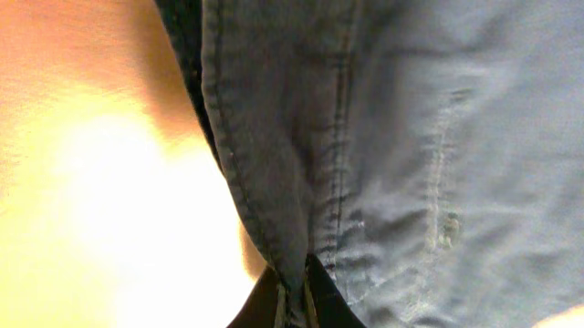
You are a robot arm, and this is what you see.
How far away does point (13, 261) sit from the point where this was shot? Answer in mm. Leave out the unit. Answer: 123
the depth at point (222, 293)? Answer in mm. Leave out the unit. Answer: 158
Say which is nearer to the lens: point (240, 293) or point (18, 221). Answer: point (18, 221)
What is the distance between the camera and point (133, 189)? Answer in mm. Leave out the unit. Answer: 126
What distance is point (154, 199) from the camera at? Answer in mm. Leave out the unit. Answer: 130
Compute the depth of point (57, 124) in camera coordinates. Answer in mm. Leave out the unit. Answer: 110
